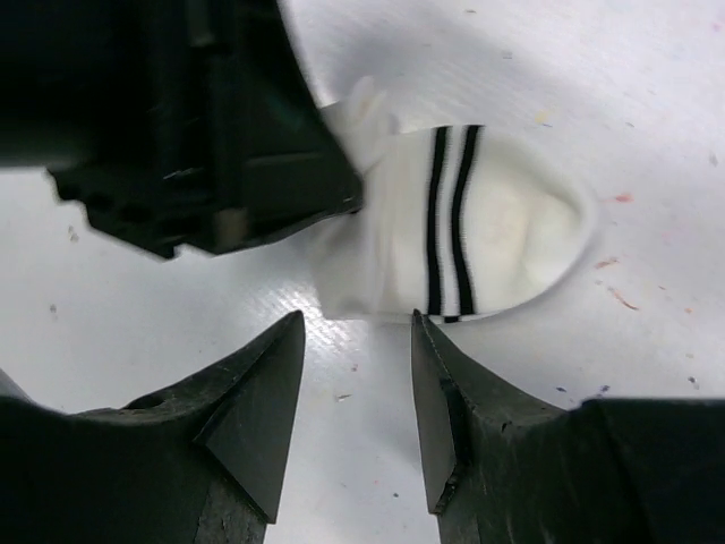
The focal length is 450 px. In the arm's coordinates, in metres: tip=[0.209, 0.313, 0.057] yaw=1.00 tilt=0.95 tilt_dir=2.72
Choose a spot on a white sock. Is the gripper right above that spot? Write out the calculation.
White sock: pixel (469, 226)
Where the gripper would land: (383, 318)
Offset right in the picture ≈ 0.038 m
Offset up in the picture ≈ 0.040 m
Picture right, in the arm's axes = (cos(yaw), sin(yaw)) = (cos(1.00), sin(1.00)) = (0.540, 0.841)
Picture up, in the arm's axes = (-sin(yaw), cos(yaw)) = (-0.841, 0.540)
Move = offset right × picture right + offset up × picture up = 0.038 × (0.540, 0.841) + 0.040 × (-0.841, 0.540) = (-0.013, 0.054) m
Target = tip + move = (0.209, 0.313) + (-0.013, 0.054) = (0.196, 0.367) m
Length of the move = √((-0.013)² + 0.054²) = 0.056 m
Lined up (within 0.02 m)? 0.056 ≥ 0.02, so no
